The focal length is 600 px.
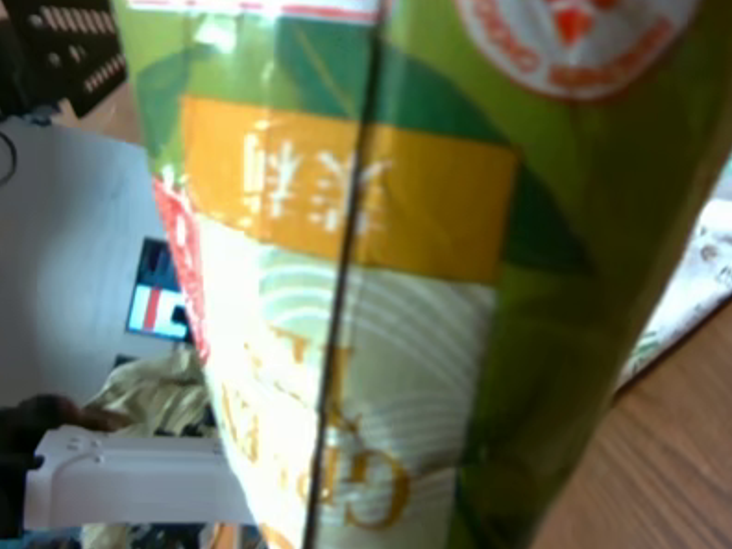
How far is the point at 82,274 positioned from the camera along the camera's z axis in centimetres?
364.9

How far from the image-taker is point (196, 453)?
0.473 meters

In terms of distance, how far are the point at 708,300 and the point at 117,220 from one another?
381.2cm

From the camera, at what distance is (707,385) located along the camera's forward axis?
339 mm

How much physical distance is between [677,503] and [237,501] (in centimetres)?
31.6

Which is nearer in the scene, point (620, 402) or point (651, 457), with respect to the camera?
point (651, 457)

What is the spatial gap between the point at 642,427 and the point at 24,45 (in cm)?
44.0

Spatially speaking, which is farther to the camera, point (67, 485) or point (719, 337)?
point (67, 485)

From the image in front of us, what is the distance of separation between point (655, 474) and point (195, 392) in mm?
1889

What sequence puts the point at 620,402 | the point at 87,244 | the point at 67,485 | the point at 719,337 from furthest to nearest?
the point at 87,244 > the point at 67,485 > the point at 620,402 > the point at 719,337

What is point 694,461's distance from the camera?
1.098 feet

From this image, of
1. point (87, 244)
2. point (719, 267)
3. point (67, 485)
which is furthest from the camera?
point (87, 244)

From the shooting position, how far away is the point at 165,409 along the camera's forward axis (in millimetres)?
2000

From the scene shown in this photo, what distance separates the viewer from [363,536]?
64 millimetres

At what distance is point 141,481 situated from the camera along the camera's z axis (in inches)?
17.75

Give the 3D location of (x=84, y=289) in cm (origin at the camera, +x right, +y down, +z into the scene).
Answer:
(-168.4, 8.8, 364.0)

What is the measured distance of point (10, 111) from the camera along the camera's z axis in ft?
1.192

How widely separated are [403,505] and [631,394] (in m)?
0.376

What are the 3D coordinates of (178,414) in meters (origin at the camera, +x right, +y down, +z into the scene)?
(-0.615, 0.462, 2.000)

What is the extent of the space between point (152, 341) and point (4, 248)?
1104mm

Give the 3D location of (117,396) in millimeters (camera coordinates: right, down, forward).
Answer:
(-826, 406, 2027)

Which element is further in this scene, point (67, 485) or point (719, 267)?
point (67, 485)

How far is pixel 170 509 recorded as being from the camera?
462mm
